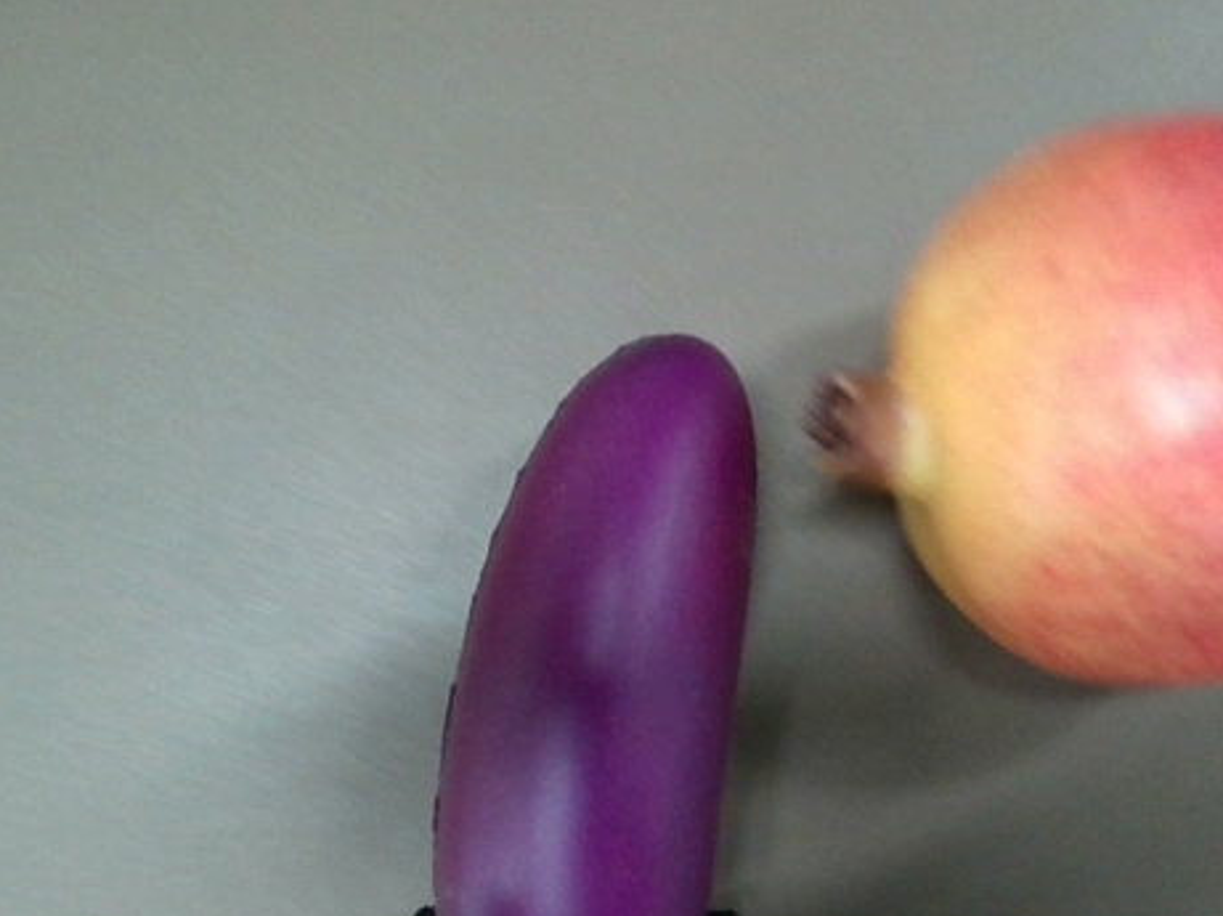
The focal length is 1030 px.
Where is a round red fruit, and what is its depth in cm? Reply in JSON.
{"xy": [1187, 396], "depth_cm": 11.7}
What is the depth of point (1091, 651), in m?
0.136
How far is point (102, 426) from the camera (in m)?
0.173
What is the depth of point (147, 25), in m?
0.178
